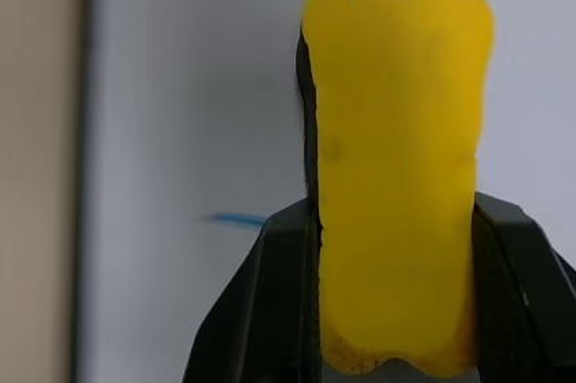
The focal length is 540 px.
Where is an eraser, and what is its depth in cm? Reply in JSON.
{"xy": [397, 209], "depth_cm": 8.6}
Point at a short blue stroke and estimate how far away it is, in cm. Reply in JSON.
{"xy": [237, 217], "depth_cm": 10.8}
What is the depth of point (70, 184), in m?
0.111
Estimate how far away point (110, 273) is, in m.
0.107
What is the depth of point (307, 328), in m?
0.065
